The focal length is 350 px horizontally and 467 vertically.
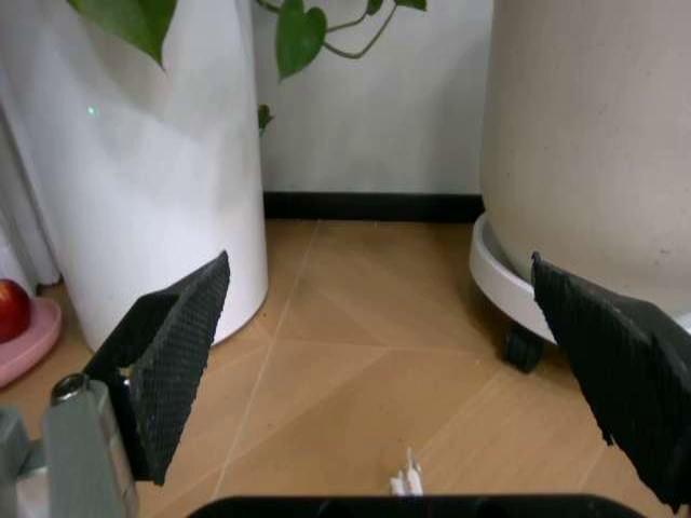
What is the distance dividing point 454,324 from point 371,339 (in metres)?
0.15

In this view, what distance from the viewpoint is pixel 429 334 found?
62.0 cm

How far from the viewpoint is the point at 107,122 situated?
441mm

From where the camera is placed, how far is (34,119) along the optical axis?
17.65 inches

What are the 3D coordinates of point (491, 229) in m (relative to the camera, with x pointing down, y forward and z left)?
(-0.047, 0.642, -0.275)

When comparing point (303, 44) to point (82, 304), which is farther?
point (82, 304)

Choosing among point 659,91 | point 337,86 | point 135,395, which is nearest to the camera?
point 135,395

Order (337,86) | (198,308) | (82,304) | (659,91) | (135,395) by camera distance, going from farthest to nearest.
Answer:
(337,86), (82,304), (659,91), (198,308), (135,395)

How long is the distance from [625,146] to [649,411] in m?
0.42

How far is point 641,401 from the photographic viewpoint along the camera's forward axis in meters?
0.08

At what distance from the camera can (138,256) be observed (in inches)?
20.00

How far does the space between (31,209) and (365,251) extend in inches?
27.92

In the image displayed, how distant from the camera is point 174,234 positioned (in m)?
0.52

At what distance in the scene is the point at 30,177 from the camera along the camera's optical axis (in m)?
0.51

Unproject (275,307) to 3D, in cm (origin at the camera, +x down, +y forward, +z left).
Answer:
(6.5, 68.9, 13.0)

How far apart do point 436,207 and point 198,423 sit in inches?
28.15

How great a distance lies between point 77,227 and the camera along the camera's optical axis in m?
0.50

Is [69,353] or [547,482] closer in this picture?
[547,482]

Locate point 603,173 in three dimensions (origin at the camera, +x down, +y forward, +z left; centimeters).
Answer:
(-8.0, 40.9, -30.8)

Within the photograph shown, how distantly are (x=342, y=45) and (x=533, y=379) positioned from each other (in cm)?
68.6

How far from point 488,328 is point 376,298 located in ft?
0.70

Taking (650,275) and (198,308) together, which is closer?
(198,308)

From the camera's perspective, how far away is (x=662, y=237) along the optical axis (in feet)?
1.31
